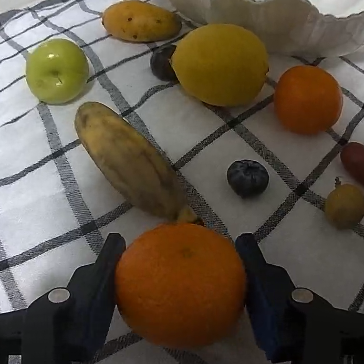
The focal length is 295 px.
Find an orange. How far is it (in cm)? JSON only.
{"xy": [181, 286], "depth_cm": 8.2}
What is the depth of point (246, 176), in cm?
14.4
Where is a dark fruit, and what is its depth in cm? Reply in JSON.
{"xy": [162, 62], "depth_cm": 20.8}
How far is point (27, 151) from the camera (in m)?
0.178
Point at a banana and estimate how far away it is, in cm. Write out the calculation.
Position in the image: (131, 159)
Endpoints: (113, 186), (156, 148)
Apparent span = sqrt((156 - 113)^2 + (186 - 148)^2) = 57 px
Actual span: about 2.8 cm
Depth = focal length * actual span / apparent span = 295 * 2.8 / 57 = 14.5 cm
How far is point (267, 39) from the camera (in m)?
0.206
